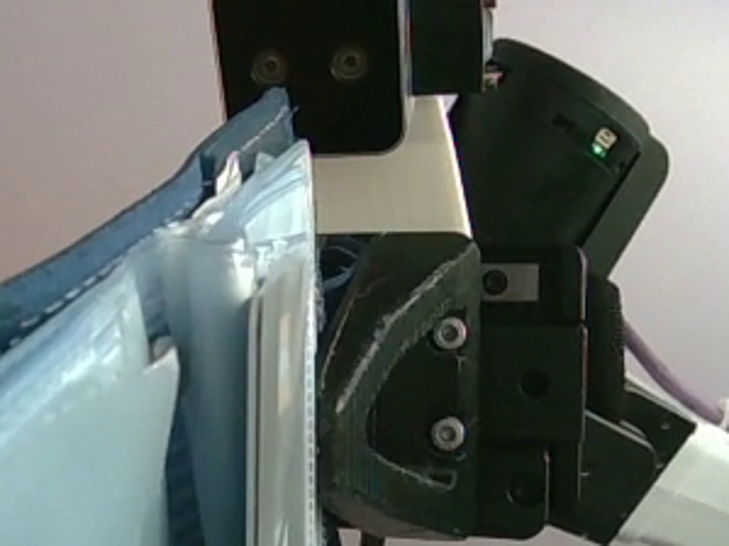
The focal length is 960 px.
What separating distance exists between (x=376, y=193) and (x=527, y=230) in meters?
0.08

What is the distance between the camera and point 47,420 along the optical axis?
7.6cm

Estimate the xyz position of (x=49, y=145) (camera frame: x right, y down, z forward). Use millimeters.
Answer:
(-270, -110, 802)

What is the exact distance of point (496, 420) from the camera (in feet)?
0.75

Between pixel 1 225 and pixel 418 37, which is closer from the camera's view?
pixel 418 37

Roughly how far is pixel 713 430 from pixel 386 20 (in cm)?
24.3

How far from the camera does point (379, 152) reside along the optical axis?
0.22 m

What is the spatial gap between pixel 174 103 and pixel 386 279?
25.57 inches

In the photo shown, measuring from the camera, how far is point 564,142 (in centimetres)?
28.9

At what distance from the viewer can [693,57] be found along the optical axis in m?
0.78

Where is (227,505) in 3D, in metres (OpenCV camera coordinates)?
(-0.014, 0.025, 0.099)

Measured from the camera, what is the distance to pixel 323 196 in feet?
0.73

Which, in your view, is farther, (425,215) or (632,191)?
(632,191)

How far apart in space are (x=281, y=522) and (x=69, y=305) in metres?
0.03

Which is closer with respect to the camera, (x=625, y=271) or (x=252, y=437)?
(x=252, y=437)

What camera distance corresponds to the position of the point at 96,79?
801 mm

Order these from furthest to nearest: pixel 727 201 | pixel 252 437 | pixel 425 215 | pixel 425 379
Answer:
1. pixel 727 201
2. pixel 425 215
3. pixel 425 379
4. pixel 252 437

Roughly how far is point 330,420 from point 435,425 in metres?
0.06

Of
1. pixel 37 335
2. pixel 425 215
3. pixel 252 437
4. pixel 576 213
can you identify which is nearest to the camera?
pixel 37 335

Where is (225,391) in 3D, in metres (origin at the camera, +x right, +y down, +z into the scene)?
(-0.015, 0.012, 0.099)

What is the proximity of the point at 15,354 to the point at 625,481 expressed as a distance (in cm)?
28.6

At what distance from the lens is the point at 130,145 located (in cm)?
80.0

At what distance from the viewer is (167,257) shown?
0.10 metres
